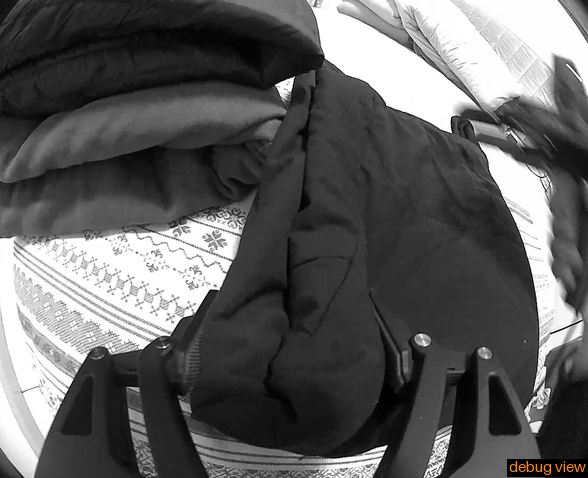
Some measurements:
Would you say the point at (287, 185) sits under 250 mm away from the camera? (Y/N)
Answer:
Y
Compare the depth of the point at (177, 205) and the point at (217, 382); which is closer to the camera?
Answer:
The point at (217, 382) is nearer.
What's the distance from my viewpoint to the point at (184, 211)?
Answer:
That's 133 mm.
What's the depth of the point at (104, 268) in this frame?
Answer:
105 mm or so.
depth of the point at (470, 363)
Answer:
It's about 63 mm away.
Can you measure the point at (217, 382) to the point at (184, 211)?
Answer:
That's roughly 100 mm.
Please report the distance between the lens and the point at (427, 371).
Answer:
Roughly 62 mm.
